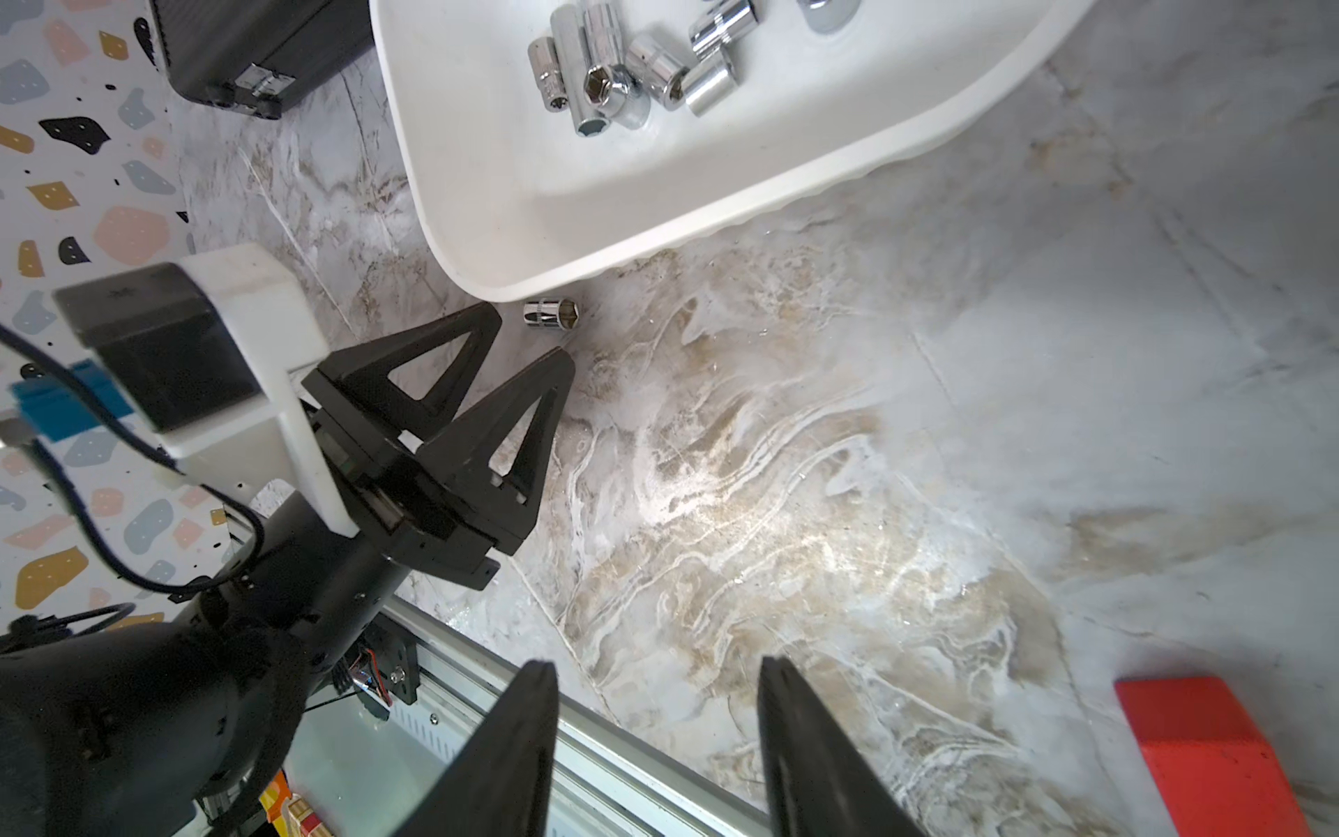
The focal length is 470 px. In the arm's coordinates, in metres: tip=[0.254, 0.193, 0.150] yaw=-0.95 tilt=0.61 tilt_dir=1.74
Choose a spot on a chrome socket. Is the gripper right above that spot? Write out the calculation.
Chrome socket: pixel (657, 71)
Where the gripper would land: (826, 482)
Error right in the picture ~ -0.077 m
Error up in the picture ~ 0.159 m
Picture right, in the arm's axes = (cos(yaw), sin(yaw)) = (cos(-0.95), sin(-0.95)) = (0.582, -0.813)
Picture up, in the arm's axes = (-sin(yaw), cos(yaw)) = (0.813, 0.582)
Move = error right * picture right + error up * picture up = -0.077 * (0.582, -0.813) + 0.159 * (0.813, 0.582) = (0.084, 0.155) m
Goal = tip + move = (0.254, 0.193) + (0.084, 0.155) = (0.338, 0.348) m
Length of the move = sqrt(0.084**2 + 0.155**2) = 0.176 m
Lined up (within 0.02 m)? 0.176 >= 0.02, so no
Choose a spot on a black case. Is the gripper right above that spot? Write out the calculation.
Black case: pixel (248, 54)
Where the gripper would land: (826, 482)
Error right in the picture ~ -0.342 m
Error up in the picture ~ 0.208 m
Picture right, in the arm's axes = (cos(yaw), sin(yaw)) = (cos(-0.95), sin(-0.95)) = (0.582, -0.813)
Picture up, in the arm's axes = (-sin(yaw), cos(yaw)) = (0.813, 0.582)
Move = error right * picture right + error up * picture up = -0.342 * (0.582, -0.813) + 0.208 * (0.813, 0.582) = (-0.030, 0.399) m
Goal = tip + move = (0.254, 0.193) + (-0.030, 0.399) = (0.224, 0.592) m
Length of the move = sqrt((-0.030)**2 + 0.399**2) = 0.400 m
Lined up (within 0.02 m)? 0.400 >= 0.02, so no
